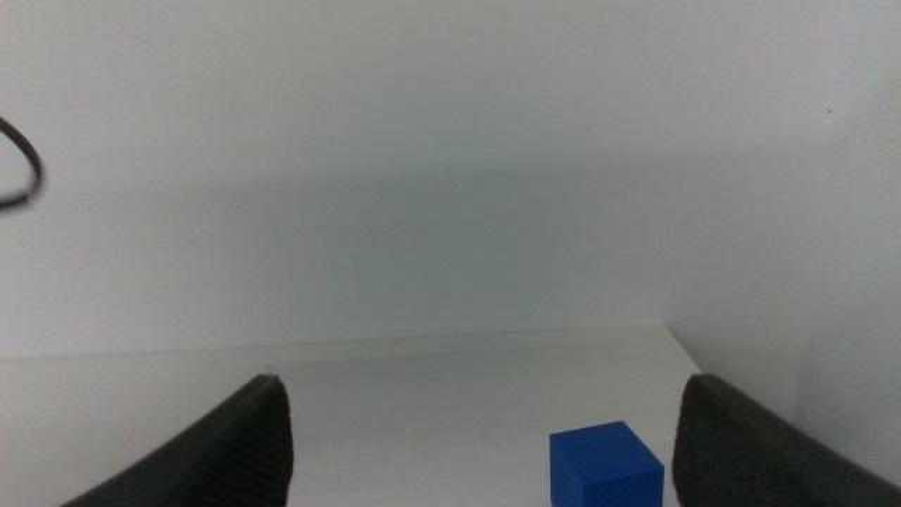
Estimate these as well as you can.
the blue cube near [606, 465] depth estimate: 344 millimetres
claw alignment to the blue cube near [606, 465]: 76 millimetres to the right, then 156 millimetres down
